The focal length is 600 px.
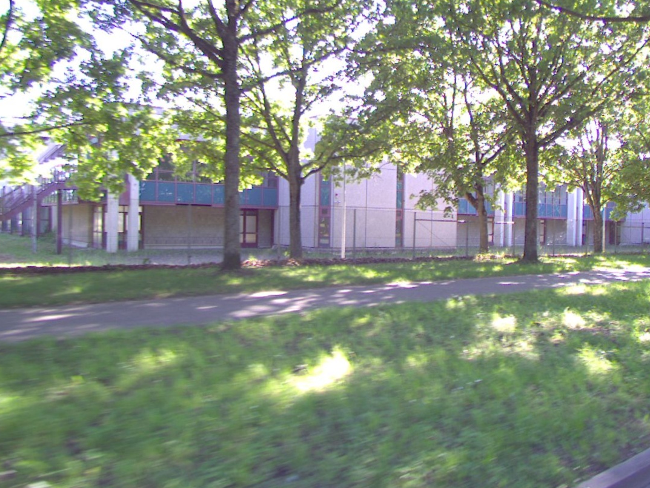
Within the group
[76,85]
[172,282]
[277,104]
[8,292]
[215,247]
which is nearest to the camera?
[8,292]

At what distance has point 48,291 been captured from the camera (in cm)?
1013

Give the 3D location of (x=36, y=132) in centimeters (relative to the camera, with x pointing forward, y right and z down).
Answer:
(1769, -838, -312)

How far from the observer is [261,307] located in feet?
30.5

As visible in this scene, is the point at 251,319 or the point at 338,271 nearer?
the point at 251,319

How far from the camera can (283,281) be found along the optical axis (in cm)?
1205

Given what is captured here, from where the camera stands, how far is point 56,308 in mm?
8623

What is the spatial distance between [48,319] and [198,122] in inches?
476

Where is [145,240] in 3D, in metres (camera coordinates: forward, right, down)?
(36.99, -10.92, -0.22)

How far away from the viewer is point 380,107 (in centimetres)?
1785

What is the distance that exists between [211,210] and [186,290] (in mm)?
29200

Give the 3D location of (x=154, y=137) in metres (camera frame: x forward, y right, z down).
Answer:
(18.96, -5.32, -3.22)

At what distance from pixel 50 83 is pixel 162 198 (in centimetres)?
1948

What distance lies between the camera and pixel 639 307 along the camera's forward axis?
10234mm

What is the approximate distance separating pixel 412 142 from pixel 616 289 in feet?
56.5

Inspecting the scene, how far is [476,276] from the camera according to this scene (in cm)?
1487

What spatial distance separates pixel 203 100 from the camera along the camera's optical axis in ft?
61.8

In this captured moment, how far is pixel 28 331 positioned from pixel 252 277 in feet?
19.9

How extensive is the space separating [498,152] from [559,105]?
3491 millimetres

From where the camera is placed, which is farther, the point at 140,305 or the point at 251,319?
the point at 140,305

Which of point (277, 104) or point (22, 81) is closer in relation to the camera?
point (22, 81)

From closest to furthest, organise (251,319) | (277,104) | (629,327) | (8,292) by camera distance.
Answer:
(251,319) < (629,327) < (8,292) < (277,104)

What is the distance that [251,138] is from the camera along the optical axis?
19.7 metres
